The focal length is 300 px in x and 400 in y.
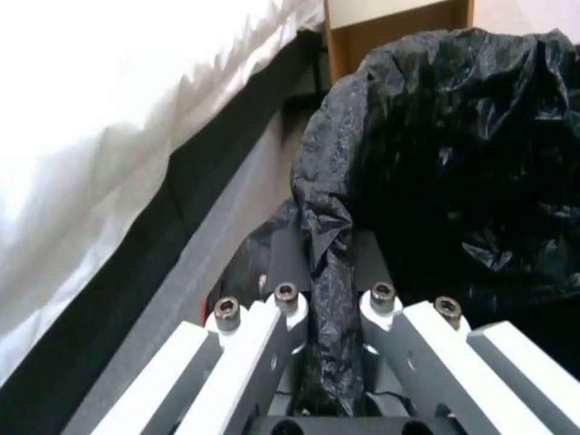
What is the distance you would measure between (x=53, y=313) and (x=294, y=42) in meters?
0.766

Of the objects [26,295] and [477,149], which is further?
[26,295]

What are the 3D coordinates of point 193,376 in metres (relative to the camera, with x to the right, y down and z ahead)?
(-0.025, 0.030, 0.076)

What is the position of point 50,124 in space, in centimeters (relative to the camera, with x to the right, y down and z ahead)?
(-17.0, -5.0, 20.7)

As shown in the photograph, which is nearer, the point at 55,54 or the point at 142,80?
the point at 55,54

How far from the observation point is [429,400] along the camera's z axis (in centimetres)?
7.5

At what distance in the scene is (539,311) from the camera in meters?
0.190

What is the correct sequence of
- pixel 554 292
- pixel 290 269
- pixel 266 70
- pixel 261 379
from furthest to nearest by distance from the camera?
1. pixel 266 70
2. pixel 554 292
3. pixel 290 269
4. pixel 261 379

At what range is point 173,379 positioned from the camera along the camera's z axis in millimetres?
70

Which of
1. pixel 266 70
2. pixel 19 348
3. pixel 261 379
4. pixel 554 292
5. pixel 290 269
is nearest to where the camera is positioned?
pixel 261 379

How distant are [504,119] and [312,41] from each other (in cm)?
95.6

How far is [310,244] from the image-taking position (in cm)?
11.0

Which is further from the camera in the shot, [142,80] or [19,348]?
[142,80]

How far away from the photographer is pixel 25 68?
195mm

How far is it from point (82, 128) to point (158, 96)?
85mm

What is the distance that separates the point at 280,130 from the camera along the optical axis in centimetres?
105.1

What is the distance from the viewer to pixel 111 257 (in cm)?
30.7

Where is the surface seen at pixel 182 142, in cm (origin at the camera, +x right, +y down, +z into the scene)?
(-14.2, -7.5, 38.2)

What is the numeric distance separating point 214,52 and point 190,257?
215 mm

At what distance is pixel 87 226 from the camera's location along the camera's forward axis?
0.809 ft

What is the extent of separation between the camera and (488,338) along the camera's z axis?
0.245ft

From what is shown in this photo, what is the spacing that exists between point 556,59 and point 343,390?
18.1 cm

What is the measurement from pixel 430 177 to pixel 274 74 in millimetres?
608
